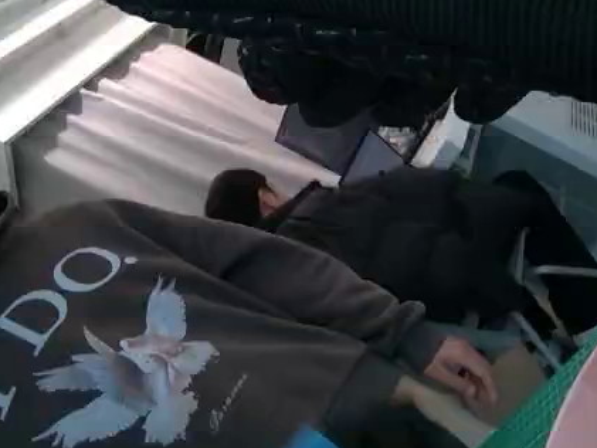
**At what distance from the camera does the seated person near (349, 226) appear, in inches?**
Approximately 53.1 inches.

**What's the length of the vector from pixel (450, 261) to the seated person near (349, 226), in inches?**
About 9.7 inches, straight-line.

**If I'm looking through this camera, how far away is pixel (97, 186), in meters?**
I'd estimate 3.385 meters.

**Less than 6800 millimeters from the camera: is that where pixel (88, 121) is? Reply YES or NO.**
YES

